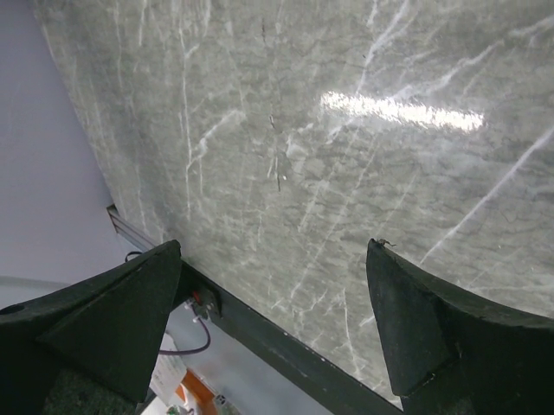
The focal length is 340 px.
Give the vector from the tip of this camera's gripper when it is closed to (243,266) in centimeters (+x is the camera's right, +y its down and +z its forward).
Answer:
(-4.9, 6.5, 31.7)

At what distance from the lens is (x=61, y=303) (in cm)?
7.9

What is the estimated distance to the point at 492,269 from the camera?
225 millimetres

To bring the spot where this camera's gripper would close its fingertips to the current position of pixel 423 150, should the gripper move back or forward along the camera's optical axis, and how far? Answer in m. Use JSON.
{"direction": "forward", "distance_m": 0.069}

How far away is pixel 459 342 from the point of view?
0.07 m

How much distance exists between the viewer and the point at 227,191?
401 mm

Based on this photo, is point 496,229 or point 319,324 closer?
point 496,229

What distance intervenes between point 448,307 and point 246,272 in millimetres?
410

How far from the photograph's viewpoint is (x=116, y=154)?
58.7cm

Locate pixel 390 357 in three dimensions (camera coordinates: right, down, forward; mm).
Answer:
(35, 50, 111)

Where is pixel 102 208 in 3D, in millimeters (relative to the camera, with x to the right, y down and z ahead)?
(-415, 7, 775)

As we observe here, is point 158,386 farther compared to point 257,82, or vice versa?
point 158,386

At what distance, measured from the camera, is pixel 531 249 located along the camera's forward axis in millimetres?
203

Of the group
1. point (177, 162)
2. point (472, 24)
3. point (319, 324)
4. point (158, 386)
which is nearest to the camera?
point (472, 24)

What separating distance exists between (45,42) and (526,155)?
0.74 meters

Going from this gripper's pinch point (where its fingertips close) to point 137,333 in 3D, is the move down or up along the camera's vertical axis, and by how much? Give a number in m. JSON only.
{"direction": "down", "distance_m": 0.022}

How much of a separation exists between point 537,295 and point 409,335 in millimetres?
175

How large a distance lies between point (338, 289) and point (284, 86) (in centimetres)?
20.5

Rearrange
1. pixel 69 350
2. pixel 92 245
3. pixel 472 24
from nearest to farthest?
pixel 69 350
pixel 472 24
pixel 92 245

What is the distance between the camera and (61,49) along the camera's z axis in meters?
0.53

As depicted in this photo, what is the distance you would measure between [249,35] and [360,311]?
273 millimetres

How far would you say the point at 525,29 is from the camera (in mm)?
158

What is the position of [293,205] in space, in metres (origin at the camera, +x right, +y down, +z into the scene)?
(0.009, 0.000, 0.332)

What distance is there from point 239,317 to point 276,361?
0.09m

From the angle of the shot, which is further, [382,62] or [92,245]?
[92,245]

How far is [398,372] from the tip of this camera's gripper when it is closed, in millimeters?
69

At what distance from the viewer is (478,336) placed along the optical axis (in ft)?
0.20
